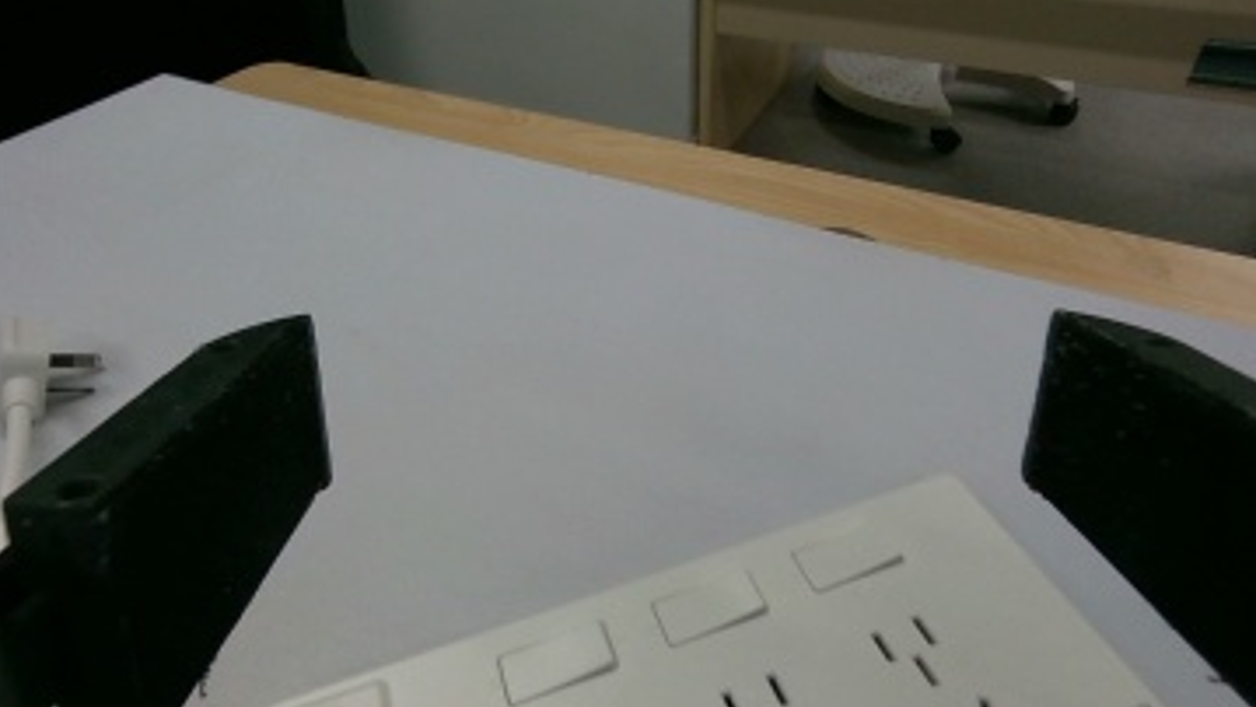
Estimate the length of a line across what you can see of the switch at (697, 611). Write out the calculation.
Real size: about 2.8 cm
Edge pixels: (662, 623), (759, 591)
Size in pixels = sqrt((759 - 662)^2 + (623 - 591)^2) = 102 px
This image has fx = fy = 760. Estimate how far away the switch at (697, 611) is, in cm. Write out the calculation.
Depth = focal length * real size / size in pixels = 760 * 2.8 / 102 = 20.9 cm
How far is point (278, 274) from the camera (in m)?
0.39
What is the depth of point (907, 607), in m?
0.20
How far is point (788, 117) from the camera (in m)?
1.81
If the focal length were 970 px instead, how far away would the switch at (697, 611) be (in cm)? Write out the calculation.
Depth = focal length * real size / size in pixels = 970 * 2.8 / 102 = 26.6 cm
